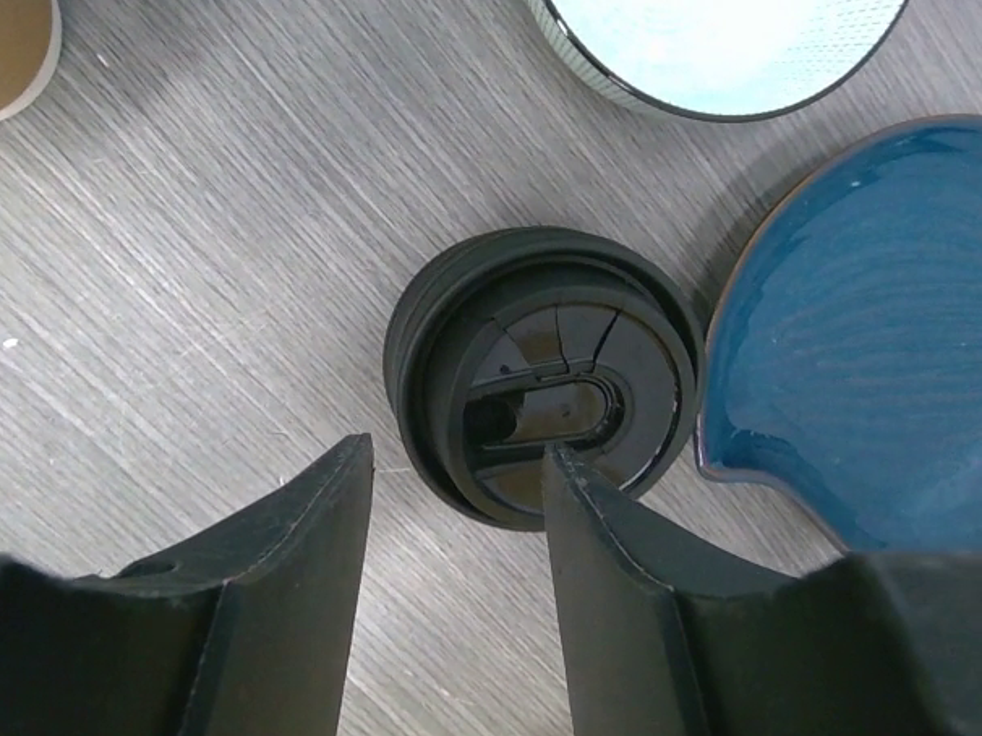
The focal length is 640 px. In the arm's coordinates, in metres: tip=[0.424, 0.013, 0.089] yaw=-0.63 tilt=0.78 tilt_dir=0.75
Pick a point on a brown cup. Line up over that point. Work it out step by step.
Brown cup: at (0, 34)
Going straight down, the gripper lands at: (444, 445)
Offset right in the picture ≈ -0.110 m
Offset up in the picture ≈ 0.105 m
Picture right, in the arm's axes = (cos(yaw), sin(yaw)) = (cos(-0.63), sin(-0.63)) = (0.808, -0.589)
Picture up, in the arm's axes = (-sin(yaw), cos(yaw)) = (0.589, 0.808)
Move = offset right × picture right + offset up × picture up = -0.110 × (0.808, -0.589) + 0.105 × (0.589, 0.808) = (-0.027, 0.150) m
Target = tip + move = (0.424, 0.013) + (-0.027, 0.150) = (0.397, 0.163) m
Length of the move = √((-0.027)² + 0.150²) = 0.152 m
Already lined up (within 0.02 m)? 0.152 ≥ 0.02, so no
